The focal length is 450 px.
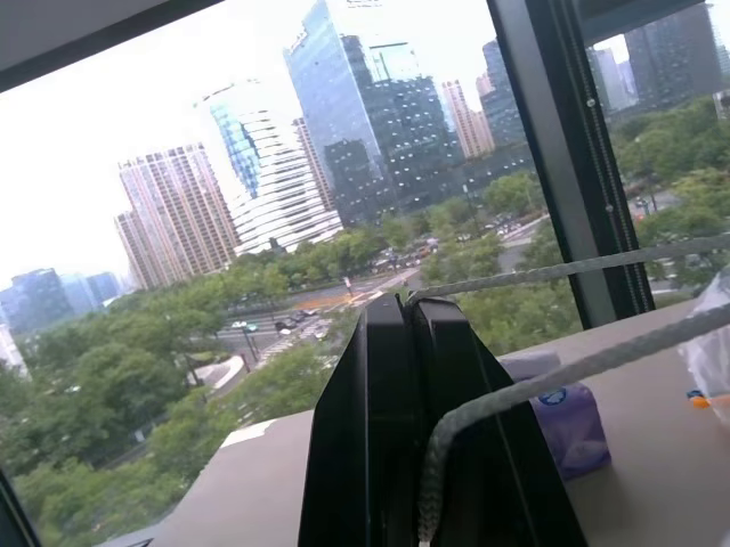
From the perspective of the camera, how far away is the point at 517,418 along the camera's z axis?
0.201 ft

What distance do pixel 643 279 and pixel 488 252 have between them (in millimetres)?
318

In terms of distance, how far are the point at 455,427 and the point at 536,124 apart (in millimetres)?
1011

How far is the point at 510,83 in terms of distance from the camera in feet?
3.16

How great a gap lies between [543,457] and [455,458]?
0.01 metres

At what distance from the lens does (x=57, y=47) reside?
91.8 cm

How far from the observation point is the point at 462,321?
3.07 inches

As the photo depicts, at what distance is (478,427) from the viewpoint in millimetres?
59

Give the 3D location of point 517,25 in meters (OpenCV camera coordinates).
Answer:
(0.299, -0.497, 0.886)

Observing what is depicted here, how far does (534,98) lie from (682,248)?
936 mm

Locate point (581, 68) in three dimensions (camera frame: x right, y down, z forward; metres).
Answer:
(0.417, -0.403, 0.867)

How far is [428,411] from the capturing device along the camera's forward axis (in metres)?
0.07

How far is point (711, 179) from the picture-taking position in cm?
91.4

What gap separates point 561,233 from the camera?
37.07 inches

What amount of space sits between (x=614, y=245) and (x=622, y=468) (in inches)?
27.76

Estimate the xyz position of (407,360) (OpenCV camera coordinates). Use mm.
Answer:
(6, 13, 70)

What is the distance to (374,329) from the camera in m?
0.07
